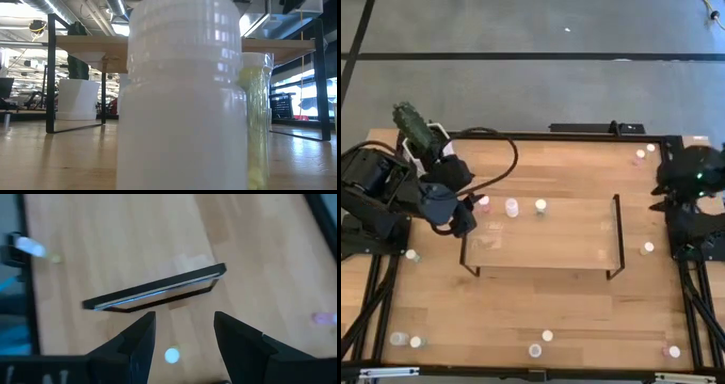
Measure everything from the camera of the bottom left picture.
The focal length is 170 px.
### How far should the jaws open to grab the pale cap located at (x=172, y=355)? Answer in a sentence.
The real width of the pale cap located at (x=172, y=355) is roughly 0.027 metres.

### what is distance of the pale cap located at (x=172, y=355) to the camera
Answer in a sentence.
The distance between the lens and the pale cap located at (x=172, y=355) is 0.328 metres.

